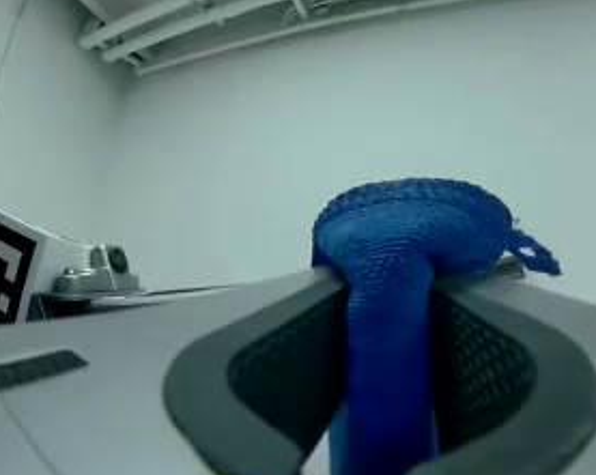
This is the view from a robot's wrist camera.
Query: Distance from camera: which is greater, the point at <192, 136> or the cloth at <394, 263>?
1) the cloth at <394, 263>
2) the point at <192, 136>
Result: 2)
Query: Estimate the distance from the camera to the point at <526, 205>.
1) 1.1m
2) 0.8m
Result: 1)
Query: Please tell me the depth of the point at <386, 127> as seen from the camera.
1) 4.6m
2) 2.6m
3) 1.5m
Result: 3)
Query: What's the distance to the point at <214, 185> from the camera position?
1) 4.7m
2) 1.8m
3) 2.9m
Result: 2)
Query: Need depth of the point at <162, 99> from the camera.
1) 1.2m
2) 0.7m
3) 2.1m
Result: 3)
